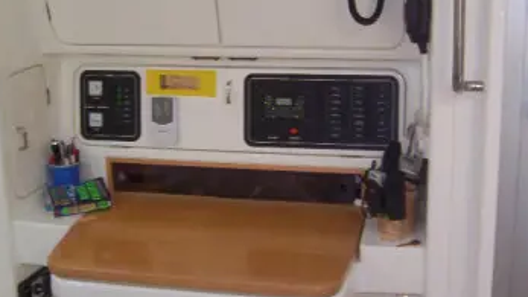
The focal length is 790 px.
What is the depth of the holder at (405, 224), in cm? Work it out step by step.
Edges: (407, 180), (403, 243)
Real size ≈ 15.9 cm
Apparent size = √((407 − 403)² + (243 − 180)²) = 63 px
Depth = focal length × real size / apparent size = 790 × 15.9 / 63 = 199.4 cm
